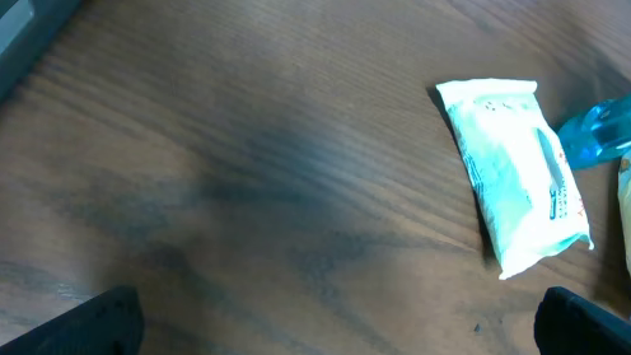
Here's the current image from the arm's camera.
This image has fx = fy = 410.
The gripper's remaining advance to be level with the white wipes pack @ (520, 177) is 13.6 cm.
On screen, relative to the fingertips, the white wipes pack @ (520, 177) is higher.
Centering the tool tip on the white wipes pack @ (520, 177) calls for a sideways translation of 10.5 cm to the right.
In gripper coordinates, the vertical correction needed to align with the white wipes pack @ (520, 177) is 3.7 cm down.
